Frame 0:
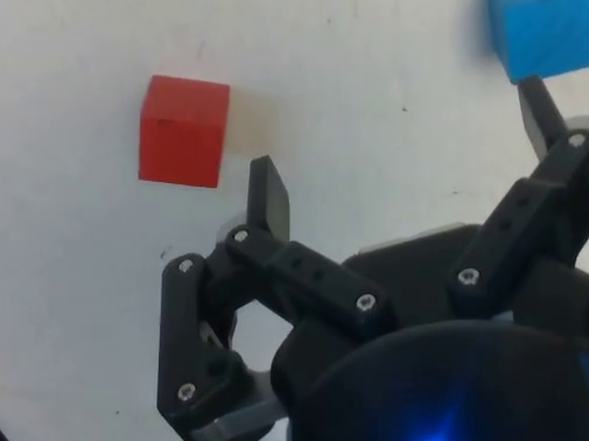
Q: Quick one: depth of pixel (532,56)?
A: About 396 millimeters.
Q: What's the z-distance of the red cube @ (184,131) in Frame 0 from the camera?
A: Roughly 428 millimeters from the viewpoint.
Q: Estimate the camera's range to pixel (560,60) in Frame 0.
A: The depth is 397 millimeters.
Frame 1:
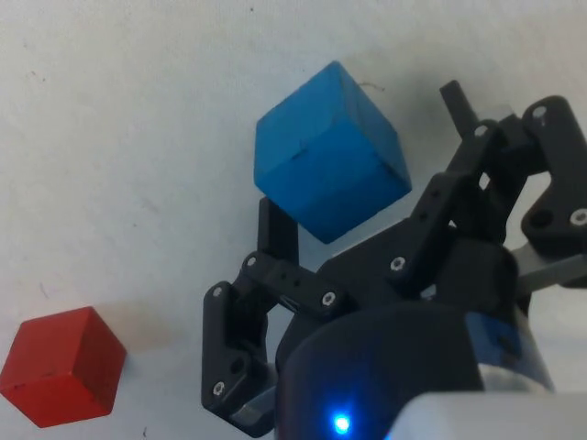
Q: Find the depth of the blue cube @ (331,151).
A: Roughly 226 millimeters from the viewpoint.
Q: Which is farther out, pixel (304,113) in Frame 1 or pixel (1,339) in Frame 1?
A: Pixel (1,339) in Frame 1 is further.
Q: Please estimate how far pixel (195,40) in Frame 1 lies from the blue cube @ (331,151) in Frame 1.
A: My estimate is 80 millimeters.
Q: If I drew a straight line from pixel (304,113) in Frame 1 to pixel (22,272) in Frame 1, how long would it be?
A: Straight line: 204 millimeters.
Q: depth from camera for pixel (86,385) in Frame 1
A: Around 329 millimeters.
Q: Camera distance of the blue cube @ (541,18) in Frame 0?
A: Approximately 384 millimeters.
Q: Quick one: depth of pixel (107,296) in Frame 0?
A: Somewhere near 585 millimeters.
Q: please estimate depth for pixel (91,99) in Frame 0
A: The camera is 472 millimeters from pixel (91,99) in Frame 0.
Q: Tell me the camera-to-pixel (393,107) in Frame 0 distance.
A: 474 millimeters.
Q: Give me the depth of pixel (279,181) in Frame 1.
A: Close to 234 millimeters.
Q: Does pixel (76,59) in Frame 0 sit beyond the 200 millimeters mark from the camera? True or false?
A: true
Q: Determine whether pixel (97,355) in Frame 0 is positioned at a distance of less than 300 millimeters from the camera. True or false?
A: false
